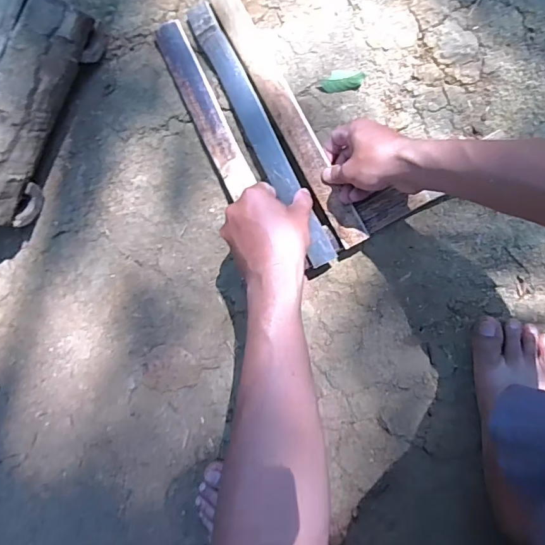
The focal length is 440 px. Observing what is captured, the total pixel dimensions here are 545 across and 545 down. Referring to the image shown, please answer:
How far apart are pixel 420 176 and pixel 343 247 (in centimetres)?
15.2

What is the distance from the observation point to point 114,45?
56.1cm

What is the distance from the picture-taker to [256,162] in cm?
53.4

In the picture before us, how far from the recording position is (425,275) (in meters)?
0.51

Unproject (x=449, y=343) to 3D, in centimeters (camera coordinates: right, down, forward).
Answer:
(20.9, 7.8, 51.9)

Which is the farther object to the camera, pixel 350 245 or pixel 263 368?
pixel 350 245

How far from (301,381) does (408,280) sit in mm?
206

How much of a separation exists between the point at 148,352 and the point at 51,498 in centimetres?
26.7

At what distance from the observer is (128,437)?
677mm

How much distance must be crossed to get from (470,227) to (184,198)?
0.35 meters

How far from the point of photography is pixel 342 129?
0.46m

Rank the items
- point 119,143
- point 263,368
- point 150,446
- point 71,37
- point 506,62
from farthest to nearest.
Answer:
point 150,446, point 119,143, point 71,37, point 506,62, point 263,368

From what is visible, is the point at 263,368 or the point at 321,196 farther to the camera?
the point at 321,196

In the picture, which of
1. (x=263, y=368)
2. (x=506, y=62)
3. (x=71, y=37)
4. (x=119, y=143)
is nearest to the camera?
(x=263, y=368)

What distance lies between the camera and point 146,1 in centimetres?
53.3

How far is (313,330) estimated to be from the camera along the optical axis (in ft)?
1.83

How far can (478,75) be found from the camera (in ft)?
1.50

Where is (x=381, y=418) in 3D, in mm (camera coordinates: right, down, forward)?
(132, 164, 552)

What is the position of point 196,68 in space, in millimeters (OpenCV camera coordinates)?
(-94, -254, 522)

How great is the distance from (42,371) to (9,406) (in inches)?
3.44

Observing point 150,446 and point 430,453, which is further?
point 150,446

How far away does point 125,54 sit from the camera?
56.3 cm

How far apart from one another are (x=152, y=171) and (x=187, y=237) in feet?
0.32
